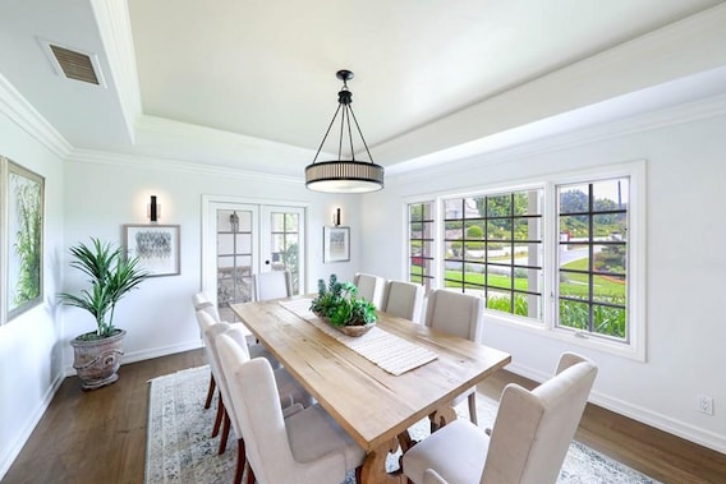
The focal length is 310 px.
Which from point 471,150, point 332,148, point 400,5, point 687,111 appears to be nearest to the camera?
point 400,5

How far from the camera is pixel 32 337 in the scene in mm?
2486

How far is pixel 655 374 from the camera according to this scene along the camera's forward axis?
2362mm

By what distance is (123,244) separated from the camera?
11.4 feet

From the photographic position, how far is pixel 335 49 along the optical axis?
1.97m

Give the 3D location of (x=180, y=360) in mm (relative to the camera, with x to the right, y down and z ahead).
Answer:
(-2090, 1356, 3587)

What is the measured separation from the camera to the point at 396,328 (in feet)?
7.51

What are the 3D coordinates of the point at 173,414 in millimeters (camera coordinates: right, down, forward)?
(-1524, 1380, 2525)

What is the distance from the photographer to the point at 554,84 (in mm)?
2261

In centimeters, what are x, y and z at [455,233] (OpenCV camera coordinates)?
(122, -13, 400)

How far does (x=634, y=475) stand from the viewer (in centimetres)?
187

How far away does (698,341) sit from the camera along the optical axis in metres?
2.17

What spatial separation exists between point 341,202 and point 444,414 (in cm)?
394

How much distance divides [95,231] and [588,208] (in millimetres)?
4984

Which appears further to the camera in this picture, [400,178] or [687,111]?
[400,178]

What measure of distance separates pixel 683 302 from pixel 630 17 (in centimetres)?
198

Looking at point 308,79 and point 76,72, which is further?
point 308,79

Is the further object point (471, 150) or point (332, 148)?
point (332, 148)

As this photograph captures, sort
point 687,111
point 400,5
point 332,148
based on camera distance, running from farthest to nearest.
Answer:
1. point 332,148
2. point 687,111
3. point 400,5

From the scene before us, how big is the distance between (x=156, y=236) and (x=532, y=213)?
168 inches

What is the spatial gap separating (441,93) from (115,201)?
3640 millimetres

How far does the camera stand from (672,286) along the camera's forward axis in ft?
7.43

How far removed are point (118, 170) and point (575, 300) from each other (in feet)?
16.3
